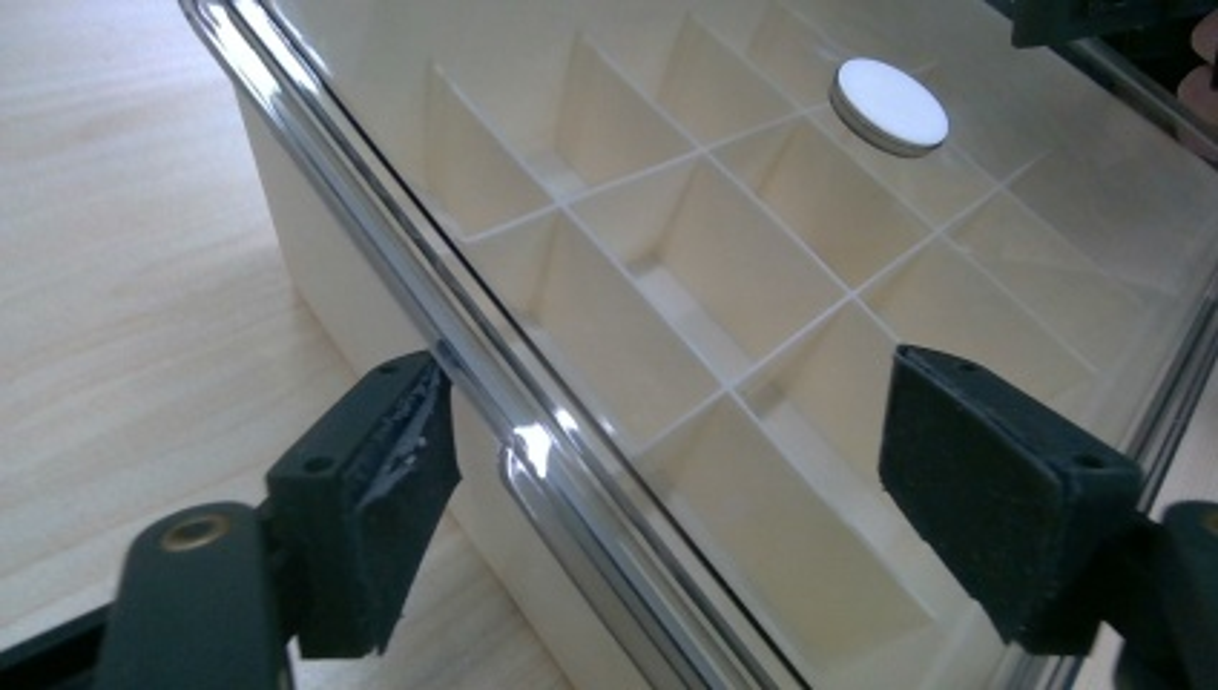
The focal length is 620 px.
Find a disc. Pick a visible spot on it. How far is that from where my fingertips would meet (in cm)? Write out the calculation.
Where the fingertips would meet: at (665, 381), depth ≈ 11.2 cm
Disc: at (891, 104), depth ≈ 17.3 cm
Forward = object depth − fingertip depth = 17.3 − 11.2 = 6.1 cm
Right of the fingertips ≈ 6.9 cm
Down from the fingertips ≈ -7.4 cm
Distance = √(forward² + right² + down²) = √(6.1² + 6.9² + (-7.4)²) = 11.8 cm
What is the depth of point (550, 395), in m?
0.088
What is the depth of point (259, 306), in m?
0.173
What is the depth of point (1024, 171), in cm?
26.1
